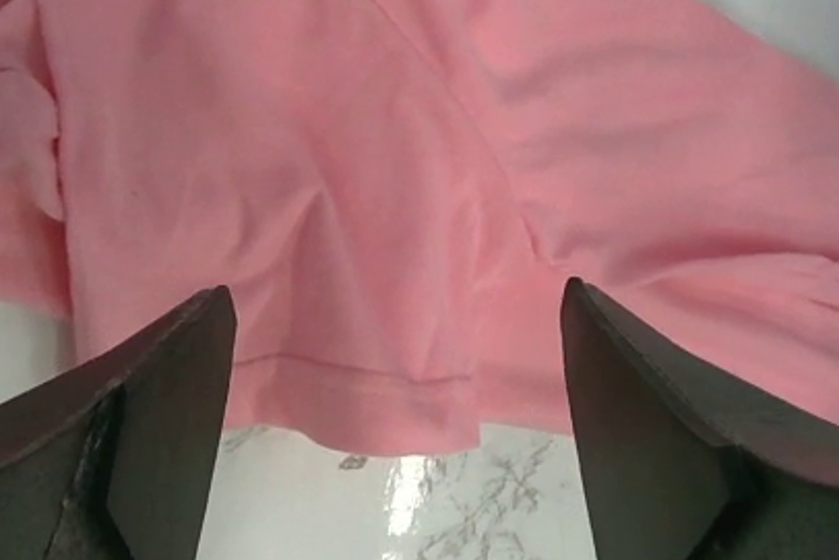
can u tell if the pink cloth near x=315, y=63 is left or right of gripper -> Left
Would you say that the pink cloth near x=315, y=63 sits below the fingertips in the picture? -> No
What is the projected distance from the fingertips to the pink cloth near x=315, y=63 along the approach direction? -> 108 mm
